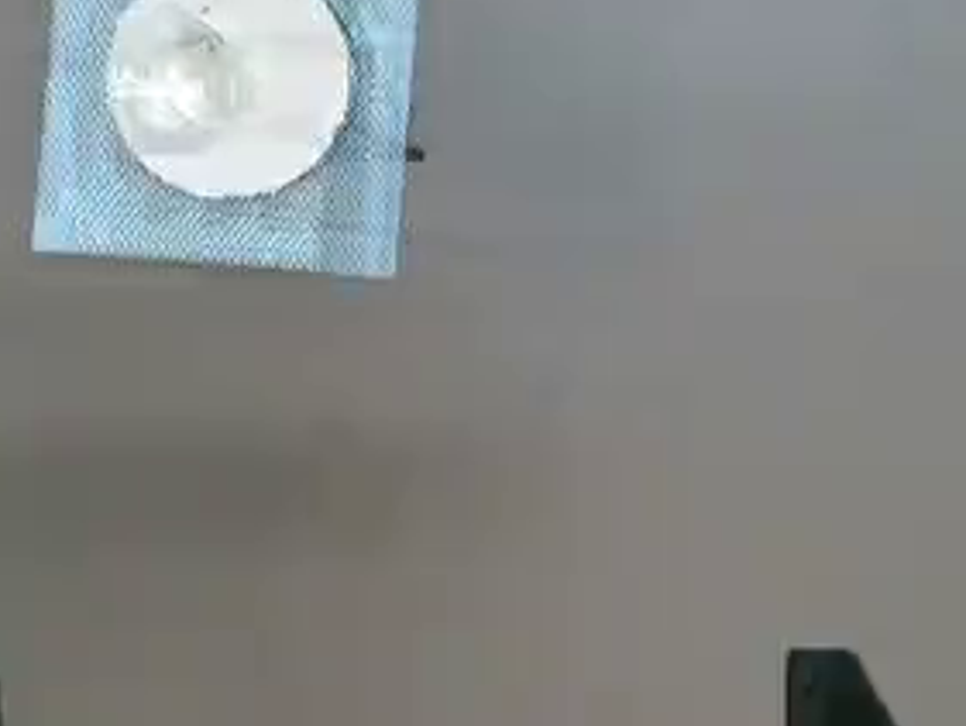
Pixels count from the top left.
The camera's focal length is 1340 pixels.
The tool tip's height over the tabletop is four hundred thirty-nine millimetres.
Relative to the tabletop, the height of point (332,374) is zero millimetres.
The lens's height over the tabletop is five hundred ninety-one millimetres.
